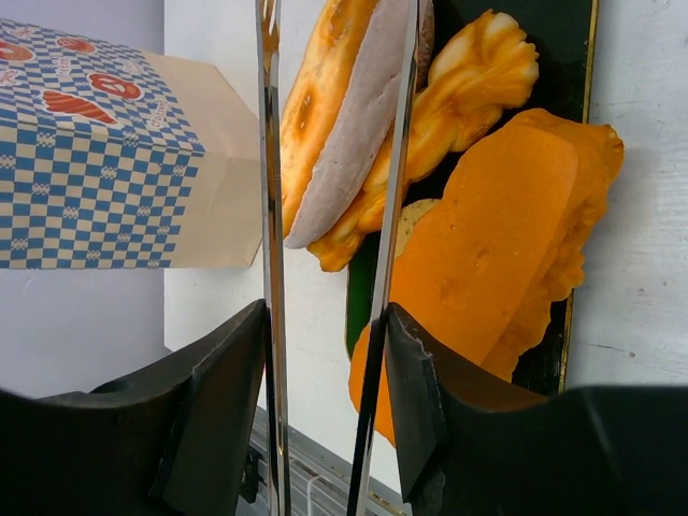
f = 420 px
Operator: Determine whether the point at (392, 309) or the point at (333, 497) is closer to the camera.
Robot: the point at (392, 309)
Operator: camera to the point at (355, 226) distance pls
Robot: 32.2 cm
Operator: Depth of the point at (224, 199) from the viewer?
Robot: 44.6 cm
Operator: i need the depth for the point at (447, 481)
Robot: 6.5 cm
